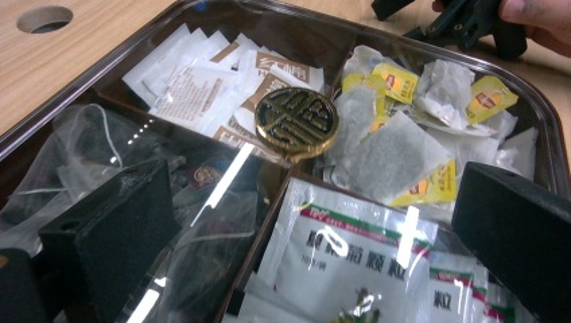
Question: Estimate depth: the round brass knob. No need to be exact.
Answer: 11 centimetres

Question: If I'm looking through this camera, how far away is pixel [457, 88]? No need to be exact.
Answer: 18 centimetres

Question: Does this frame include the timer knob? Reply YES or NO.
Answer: NO

